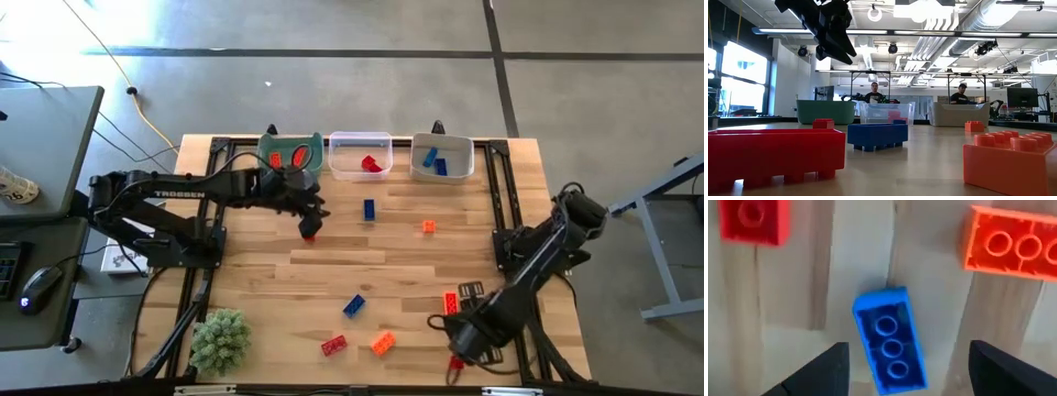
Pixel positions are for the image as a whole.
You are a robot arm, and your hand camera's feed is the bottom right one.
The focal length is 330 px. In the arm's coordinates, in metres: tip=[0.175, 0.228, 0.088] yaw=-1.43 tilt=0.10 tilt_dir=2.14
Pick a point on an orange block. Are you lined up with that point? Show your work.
Orange block: pixel (1031, 244)
Going straight down, the gripper lands at: (915, 266)
Error right in the picture ≈ 0.061 m
Error up in the picture ≈ 0.021 m
Picture right, in the arm's axes = (cos(yaw), sin(yaw)) = (cos(-1.43), sin(-1.43)) = (0.140, -0.990)
Picture up, in the arm's axes = (-sin(yaw), cos(yaw)) = (0.990, 0.140)
Move = error right * picture right + error up * picture up = 0.061 * (0.140, -0.990) + 0.021 * (0.990, 0.140) = (0.029, -0.057) m
Goal = tip + move = (0.175, 0.228) + (0.029, -0.057) = (0.204, 0.171) m
Distance to move = sqrt(0.029^2 + (-0.057)^2) = 0.064 m
Lined up (within 0.02 m)? 0.064 >= 0.02, so no
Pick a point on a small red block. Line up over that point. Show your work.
Small red block: pixel (753, 212)
Going straight down, the gripper lands at: (915, 266)
Error right in the picture ≈ -0.085 m
Error up in the picture ≈ 0.036 m
Picture right, in the arm's axes = (cos(yaw), sin(yaw)) = (cos(-1.43), sin(-1.43)) = (0.140, -0.990)
Picture up, in the arm's axes = (-sin(yaw), cos(yaw)) = (0.990, 0.140)
Move = error right * picture right + error up * picture up = -0.085 * (0.140, -0.990) + 0.036 * (0.990, 0.140) = (0.024, 0.089) m
Goal = tip + move = (0.175, 0.228) + (0.024, 0.089) = (0.199, 0.317) m
Distance to move = sqrt(0.024^2 + 0.089^2) = 0.092 m
Lined up before the move (within 0.02 m)? 0.092 >= 0.02, so no
